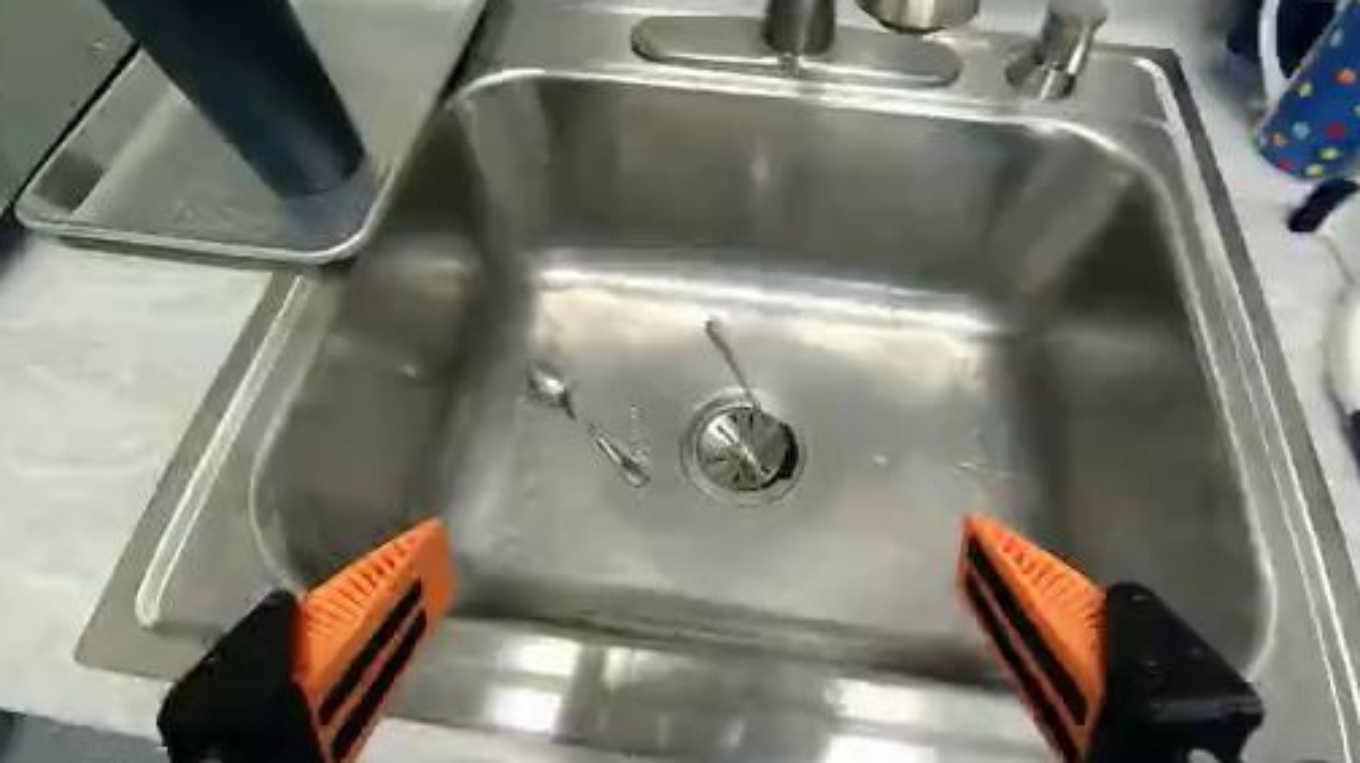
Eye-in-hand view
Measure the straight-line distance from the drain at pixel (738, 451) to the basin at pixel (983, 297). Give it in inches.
10.8 inches
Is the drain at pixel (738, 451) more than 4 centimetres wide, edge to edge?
Yep
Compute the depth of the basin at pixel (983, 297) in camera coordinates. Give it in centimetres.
60.8 centimetres
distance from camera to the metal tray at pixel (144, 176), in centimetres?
44.5 centimetres
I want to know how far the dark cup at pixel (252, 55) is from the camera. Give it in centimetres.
35.1 centimetres
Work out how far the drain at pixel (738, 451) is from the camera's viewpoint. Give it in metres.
0.584 metres
